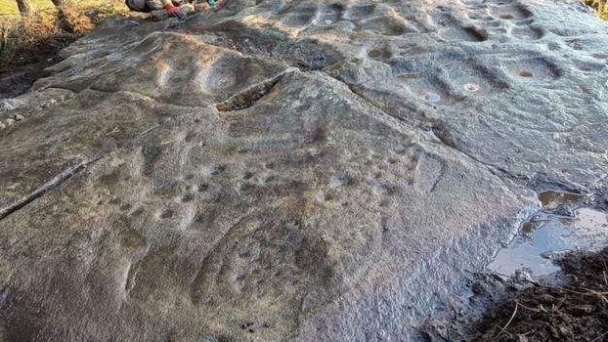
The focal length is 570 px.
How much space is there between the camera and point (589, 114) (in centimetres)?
342

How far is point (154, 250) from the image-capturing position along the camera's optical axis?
2.53 meters

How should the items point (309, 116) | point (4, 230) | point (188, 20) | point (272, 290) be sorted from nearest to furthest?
point (272, 290) → point (4, 230) → point (309, 116) → point (188, 20)

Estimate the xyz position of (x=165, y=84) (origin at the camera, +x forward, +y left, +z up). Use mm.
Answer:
(3952, 969, 605)

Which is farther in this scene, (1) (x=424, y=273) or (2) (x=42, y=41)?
(2) (x=42, y=41)

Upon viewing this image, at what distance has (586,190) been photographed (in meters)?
2.95

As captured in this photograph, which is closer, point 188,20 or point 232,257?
point 232,257

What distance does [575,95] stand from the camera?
3.59 m

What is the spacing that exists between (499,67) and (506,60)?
13 centimetres

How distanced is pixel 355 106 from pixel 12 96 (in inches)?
135

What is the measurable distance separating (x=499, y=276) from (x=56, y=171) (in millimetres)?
2336

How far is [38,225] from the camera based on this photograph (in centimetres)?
272

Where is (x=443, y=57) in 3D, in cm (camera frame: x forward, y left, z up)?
(404, -97, 79)

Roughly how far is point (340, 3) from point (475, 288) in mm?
3395

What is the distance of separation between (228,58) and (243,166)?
149 centimetres

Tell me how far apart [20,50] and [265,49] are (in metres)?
3.33

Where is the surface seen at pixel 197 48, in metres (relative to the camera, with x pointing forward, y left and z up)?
(4.34, 0.81, 0.94)

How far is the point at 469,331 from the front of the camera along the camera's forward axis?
7.31 feet

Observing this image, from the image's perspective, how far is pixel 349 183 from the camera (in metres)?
2.83

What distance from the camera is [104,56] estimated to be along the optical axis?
509 cm

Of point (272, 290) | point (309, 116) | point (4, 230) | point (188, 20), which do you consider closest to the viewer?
point (272, 290)

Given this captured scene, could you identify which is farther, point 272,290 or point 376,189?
point 376,189

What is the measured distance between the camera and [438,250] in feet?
8.18
